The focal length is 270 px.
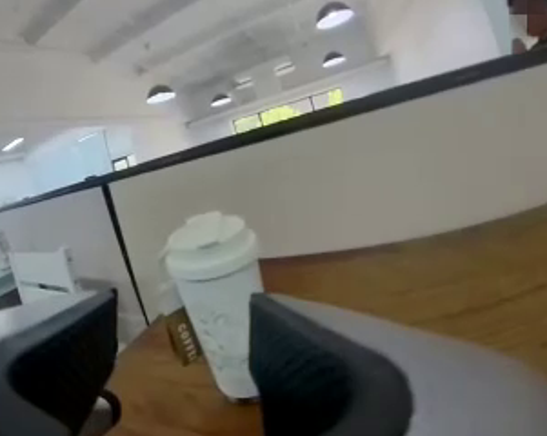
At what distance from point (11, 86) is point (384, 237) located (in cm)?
477.4

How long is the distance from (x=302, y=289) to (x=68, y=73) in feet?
16.83

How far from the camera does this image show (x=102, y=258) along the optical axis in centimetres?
77.8

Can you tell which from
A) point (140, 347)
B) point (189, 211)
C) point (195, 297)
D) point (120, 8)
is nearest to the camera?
point (195, 297)

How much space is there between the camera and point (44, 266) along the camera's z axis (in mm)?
619

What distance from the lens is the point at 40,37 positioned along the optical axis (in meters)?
2.42

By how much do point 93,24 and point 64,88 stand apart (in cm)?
122.7

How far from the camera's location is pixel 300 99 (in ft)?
18.86

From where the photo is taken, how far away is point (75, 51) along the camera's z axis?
3330mm

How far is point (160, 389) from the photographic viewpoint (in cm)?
30.5

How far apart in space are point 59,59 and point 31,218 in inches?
171.46

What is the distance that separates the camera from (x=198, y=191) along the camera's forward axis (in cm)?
63.4

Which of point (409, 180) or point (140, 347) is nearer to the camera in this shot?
point (140, 347)

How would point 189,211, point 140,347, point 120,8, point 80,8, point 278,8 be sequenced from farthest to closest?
1. point 278,8
2. point 120,8
3. point 80,8
4. point 189,211
5. point 140,347

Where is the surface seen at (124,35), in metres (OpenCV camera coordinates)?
(-2.393, -3.113, 3.495)

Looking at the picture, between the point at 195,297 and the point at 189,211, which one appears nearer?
the point at 195,297

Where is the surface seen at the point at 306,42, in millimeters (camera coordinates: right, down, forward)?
(923, -3717, 5382)

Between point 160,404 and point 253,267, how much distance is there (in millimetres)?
208

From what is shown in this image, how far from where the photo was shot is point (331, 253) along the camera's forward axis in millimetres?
618

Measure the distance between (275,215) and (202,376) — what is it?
14.51 inches

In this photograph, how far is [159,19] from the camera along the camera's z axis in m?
3.38

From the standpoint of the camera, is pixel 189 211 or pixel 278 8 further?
pixel 278 8

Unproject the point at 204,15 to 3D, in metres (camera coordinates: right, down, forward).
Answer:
(-1.007, -3.533, 3.878)
